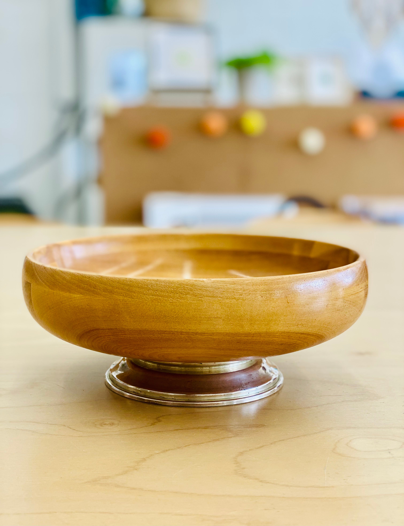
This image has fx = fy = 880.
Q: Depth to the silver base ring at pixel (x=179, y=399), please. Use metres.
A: Maybe 0.649 m.
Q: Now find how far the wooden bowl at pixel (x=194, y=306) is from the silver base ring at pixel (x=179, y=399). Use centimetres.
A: The distance is about 9.5 cm.
